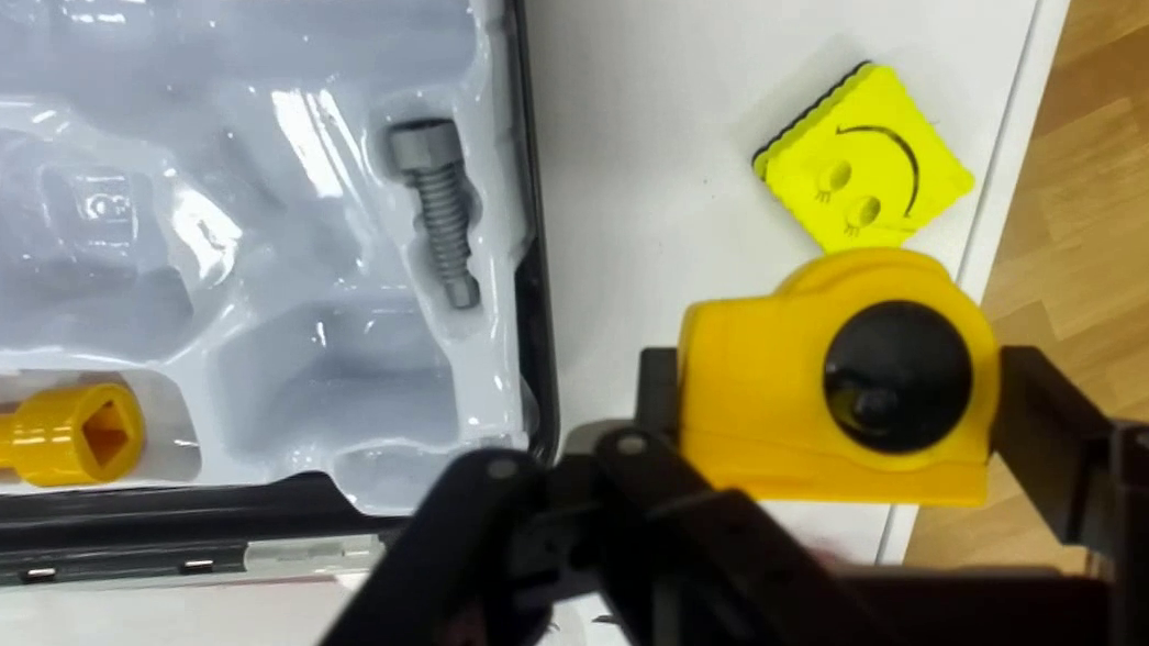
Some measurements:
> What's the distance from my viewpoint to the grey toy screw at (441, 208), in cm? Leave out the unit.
22.0
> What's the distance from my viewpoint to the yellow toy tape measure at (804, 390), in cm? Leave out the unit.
15.8
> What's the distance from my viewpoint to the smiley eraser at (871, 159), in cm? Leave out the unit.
25.0
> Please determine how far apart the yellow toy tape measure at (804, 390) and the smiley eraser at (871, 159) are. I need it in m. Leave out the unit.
0.115
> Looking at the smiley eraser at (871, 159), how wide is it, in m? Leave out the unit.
0.050
